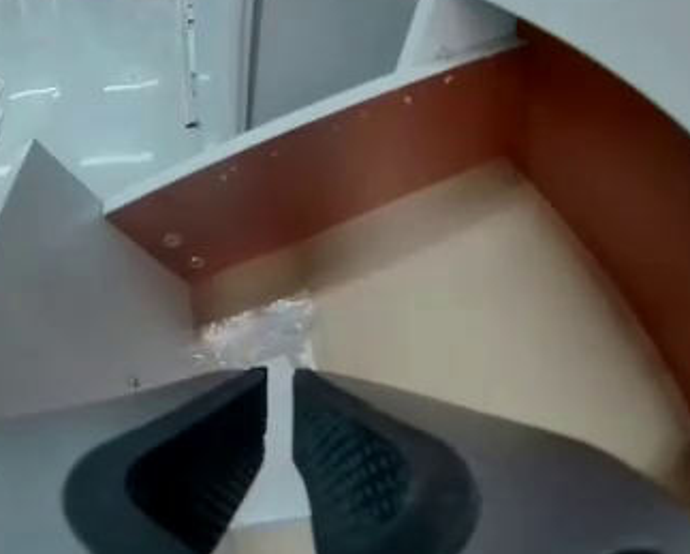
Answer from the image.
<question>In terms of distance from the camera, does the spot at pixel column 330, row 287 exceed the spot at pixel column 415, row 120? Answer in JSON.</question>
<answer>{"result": true}</answer>
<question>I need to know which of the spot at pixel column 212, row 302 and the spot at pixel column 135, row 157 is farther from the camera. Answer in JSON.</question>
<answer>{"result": "spot at pixel column 135, row 157"}</answer>
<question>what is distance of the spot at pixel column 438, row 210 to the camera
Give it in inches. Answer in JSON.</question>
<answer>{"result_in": 9.0}</answer>
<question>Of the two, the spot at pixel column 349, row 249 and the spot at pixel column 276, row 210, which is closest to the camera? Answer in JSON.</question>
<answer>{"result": "spot at pixel column 276, row 210"}</answer>
